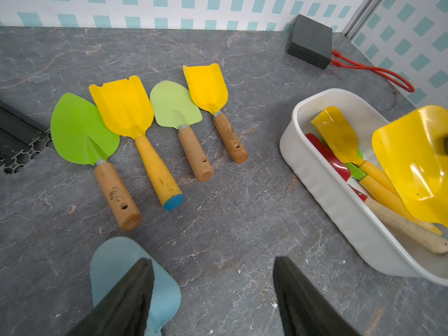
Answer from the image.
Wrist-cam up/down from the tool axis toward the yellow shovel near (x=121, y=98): up
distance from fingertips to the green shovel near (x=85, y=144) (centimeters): 22.9
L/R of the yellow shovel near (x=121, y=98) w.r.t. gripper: left
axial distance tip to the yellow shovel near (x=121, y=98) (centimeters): 22.3
